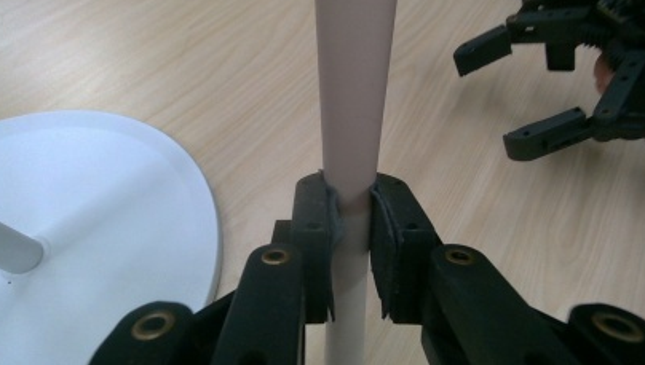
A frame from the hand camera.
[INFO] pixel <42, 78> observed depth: 0.264 metres
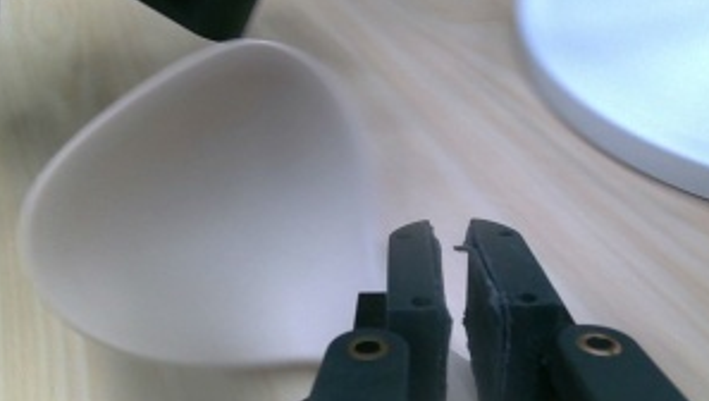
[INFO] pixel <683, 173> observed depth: 0.147 metres
